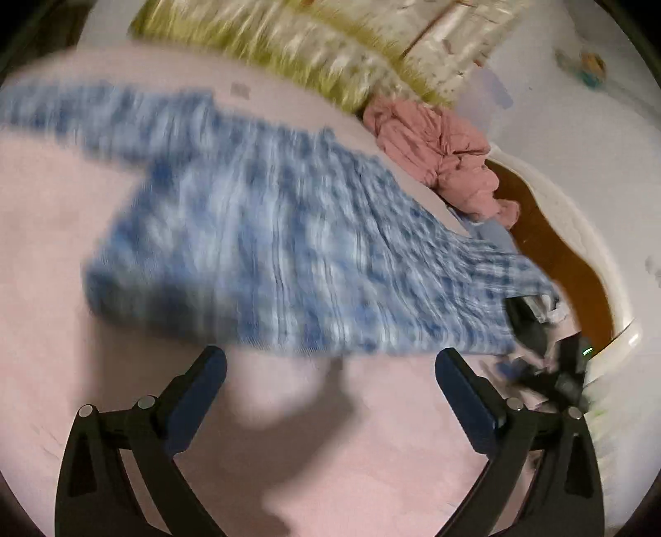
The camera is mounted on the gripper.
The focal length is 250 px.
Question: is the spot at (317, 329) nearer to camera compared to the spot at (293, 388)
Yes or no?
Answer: no

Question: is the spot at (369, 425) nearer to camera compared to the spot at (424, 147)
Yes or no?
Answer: yes

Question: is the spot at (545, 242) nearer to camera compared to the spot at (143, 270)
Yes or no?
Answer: no

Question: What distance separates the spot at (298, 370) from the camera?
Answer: 0.150m

